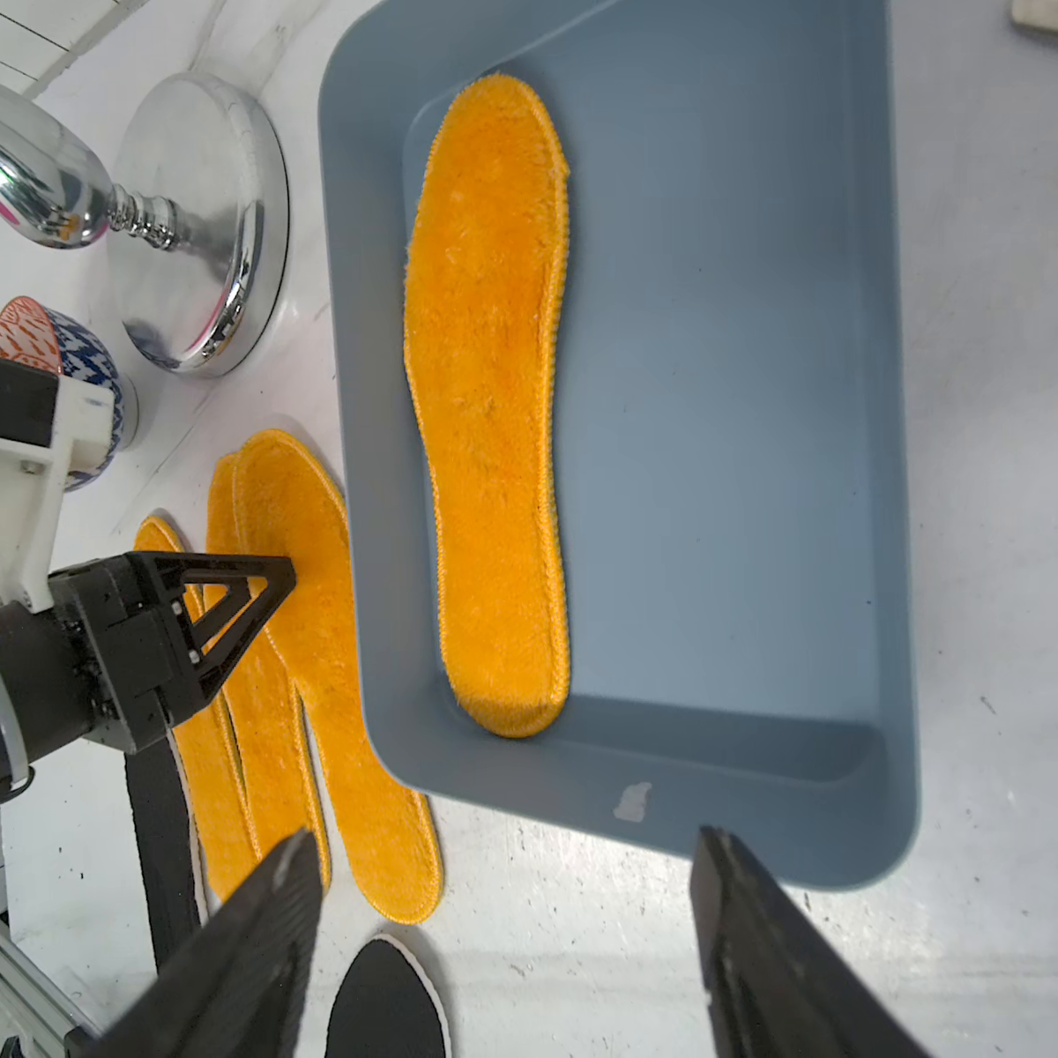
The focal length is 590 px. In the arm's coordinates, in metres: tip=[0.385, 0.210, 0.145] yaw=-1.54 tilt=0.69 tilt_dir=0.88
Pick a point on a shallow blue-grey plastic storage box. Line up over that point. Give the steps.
Shallow blue-grey plastic storage box: pixel (727, 361)
Spot straight below the gripper: (708, 680)
Error right in the image ≈ 0.006 m
Error up in the image ≈ 0.099 m
Image right, in the arm's axes = (cos(yaw), sin(yaw)) = (cos(-1.54), sin(-1.54)) = (0.031, -1.000)
Image up, in the arm's axes = (-sin(yaw), cos(yaw)) = (1.000, 0.031)
Move = error right · image right + error up · image up = 0.006 · (0.031, -1.000) + 0.099 · (1.000, 0.031) = (0.099, -0.003) m
Target = tip + move = (0.385, 0.210) + (0.099, -0.003) = (0.484, 0.207) m
Distance to move = √(0.099² + (-0.003)²) = 0.099 m
Already lined up (within 0.02 m)? 0.099 ≥ 0.02, so no
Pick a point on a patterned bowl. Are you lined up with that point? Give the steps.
Patterned bowl: pixel (40, 336)
Spot straight below the gripper: (708, 680)
Error right in the image ≈ -0.397 m
Error up in the image ≈ 0.155 m
Image right, in the arm's axes = (cos(yaw), sin(yaw)) = (cos(-1.54), sin(-1.54)) = (0.031, -1.000)
Image up, in the arm's axes = (-sin(yaw), cos(yaw)) = (1.000, 0.031)
Move = error right · image right + error up · image up = -0.397 · (0.031, -1.000) + 0.155 · (1.000, 0.031) = (0.143, 0.402) m
Target = tip + move = (0.385, 0.210) + (0.143, 0.402) = (0.528, 0.612) m
Distance to move = √(0.143² + 0.402²) = 0.427 m
Lined up (within 0.02 m)? 0.427 ≥ 0.02, so no
